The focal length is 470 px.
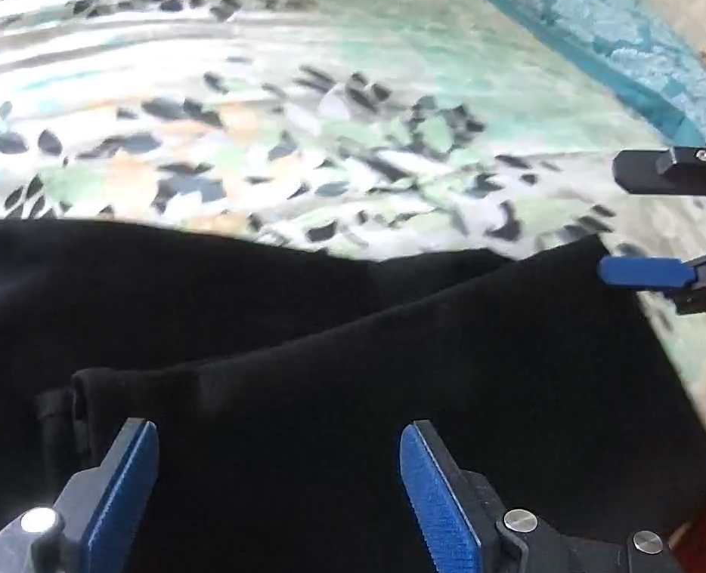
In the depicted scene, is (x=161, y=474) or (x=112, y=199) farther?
(x=112, y=199)

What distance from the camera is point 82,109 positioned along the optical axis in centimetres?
26.0

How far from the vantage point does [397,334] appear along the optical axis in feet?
0.58

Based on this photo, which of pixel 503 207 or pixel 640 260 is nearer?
pixel 640 260

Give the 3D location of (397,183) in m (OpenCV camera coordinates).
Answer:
(0.029, -0.065, 0.292)

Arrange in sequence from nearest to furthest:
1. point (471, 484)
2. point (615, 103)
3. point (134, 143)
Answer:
point (471, 484), point (134, 143), point (615, 103)

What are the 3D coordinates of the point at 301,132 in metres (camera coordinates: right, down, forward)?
(-0.032, -0.105, 0.304)

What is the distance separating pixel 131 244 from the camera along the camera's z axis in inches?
6.55

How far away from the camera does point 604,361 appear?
208 millimetres

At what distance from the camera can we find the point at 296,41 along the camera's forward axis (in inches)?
16.40

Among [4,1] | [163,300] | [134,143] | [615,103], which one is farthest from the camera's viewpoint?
[615,103]

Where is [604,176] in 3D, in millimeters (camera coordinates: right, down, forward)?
(255, -110, 411)

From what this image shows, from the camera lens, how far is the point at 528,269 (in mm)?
212

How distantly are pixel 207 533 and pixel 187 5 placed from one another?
0.51 metres

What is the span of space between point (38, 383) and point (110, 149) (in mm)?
164

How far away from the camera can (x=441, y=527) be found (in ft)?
0.28

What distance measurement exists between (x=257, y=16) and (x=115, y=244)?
0.40 meters

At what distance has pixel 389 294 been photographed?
207 mm

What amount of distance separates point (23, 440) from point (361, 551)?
0.12 metres

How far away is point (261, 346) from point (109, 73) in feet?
0.88

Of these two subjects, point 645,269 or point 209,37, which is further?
point 209,37

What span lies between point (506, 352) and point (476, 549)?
0.417 ft

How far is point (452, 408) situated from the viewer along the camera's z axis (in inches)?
6.65
